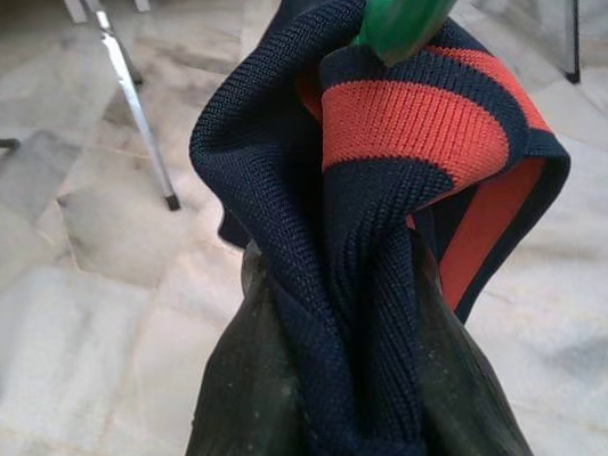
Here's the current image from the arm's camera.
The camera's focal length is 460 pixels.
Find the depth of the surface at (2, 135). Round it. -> 40in.
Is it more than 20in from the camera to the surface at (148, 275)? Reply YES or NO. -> YES.
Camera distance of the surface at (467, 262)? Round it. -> 4in.
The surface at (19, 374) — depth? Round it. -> 29in.
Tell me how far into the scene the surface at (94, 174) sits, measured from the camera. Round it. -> 37in.
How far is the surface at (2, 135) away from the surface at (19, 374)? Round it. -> 23in.
